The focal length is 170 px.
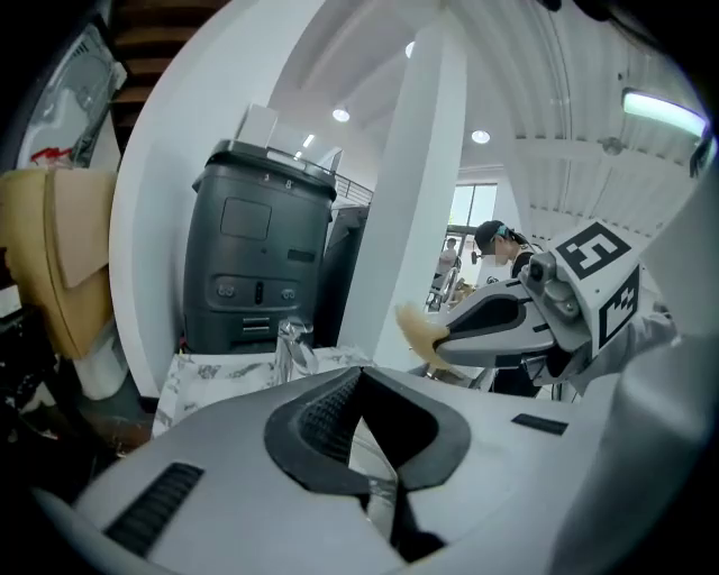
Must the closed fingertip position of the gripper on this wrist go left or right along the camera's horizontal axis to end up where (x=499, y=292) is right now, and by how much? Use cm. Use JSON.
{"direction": "right", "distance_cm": 14.2}

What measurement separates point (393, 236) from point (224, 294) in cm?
64.1

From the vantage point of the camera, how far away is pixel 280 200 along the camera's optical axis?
553 millimetres

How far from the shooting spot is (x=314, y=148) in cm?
407.5

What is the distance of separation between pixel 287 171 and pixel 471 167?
642.5 cm

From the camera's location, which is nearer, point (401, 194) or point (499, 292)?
point (499, 292)

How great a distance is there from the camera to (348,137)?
379.7cm

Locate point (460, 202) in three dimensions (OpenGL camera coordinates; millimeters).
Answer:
(3725, 3045, -5327)

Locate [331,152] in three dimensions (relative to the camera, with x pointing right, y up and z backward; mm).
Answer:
(-782, 3955, -4236)

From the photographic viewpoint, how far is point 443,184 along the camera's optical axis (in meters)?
0.55

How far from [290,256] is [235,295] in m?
0.26

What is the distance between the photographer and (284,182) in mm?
542

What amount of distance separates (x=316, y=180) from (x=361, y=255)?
35.6 centimetres

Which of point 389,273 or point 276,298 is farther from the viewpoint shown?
point 276,298

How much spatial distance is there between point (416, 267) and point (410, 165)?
37.0cm

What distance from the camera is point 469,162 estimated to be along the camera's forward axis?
418.4cm

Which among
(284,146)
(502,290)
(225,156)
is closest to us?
(502,290)

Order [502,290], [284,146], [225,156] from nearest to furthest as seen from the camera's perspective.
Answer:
[502,290]
[225,156]
[284,146]

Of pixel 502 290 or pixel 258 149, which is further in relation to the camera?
pixel 258 149

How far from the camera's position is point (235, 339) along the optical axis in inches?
22.68

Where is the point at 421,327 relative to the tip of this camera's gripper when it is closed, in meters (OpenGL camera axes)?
(0.053, 0.013, -0.046)

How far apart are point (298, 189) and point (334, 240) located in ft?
1.72

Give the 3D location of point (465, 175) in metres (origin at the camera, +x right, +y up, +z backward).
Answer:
(3.685, 3.784, -4.668)

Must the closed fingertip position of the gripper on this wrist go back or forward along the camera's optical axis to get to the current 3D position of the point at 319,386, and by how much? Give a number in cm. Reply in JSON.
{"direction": "back", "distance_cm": 3.4}

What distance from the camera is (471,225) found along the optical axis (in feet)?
16.66

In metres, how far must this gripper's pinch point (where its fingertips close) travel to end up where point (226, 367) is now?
0.36

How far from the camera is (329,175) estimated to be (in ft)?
1.99
